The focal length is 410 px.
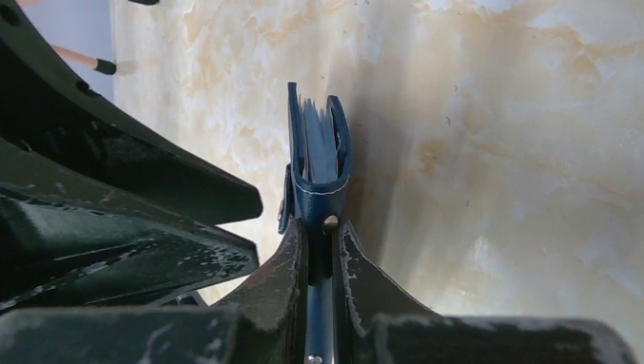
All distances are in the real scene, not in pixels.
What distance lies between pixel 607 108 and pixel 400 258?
0.097 metres

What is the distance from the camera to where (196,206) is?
17.3cm

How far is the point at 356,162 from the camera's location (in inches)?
7.56

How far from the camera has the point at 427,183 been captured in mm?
159

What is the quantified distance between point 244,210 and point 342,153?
0.194ft

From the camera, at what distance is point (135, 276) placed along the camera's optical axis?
144 millimetres

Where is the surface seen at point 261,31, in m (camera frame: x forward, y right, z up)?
(0.249, -0.037, 0.091)

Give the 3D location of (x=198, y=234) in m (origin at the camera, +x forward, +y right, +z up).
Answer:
(0.139, -0.041, -0.017)

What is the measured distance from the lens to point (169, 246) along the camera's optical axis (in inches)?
5.51

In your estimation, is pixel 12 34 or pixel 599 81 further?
pixel 12 34

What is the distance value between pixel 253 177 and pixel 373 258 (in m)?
0.119

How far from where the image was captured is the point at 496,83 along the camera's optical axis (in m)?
0.131

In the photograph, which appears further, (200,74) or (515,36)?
(200,74)

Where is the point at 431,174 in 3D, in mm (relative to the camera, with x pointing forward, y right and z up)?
(157, 42, 3)

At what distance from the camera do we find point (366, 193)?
0.620 ft

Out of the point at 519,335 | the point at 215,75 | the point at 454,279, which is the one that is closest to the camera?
the point at 519,335

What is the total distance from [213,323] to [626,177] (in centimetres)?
11.5

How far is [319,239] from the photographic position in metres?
0.127

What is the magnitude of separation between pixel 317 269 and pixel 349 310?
0.030 metres

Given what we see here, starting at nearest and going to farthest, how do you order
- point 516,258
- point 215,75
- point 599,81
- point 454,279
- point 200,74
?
1. point 599,81
2. point 516,258
3. point 454,279
4. point 215,75
5. point 200,74

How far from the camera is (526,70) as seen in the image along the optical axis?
123mm

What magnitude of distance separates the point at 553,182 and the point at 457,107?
41 mm

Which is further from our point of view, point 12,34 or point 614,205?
point 12,34
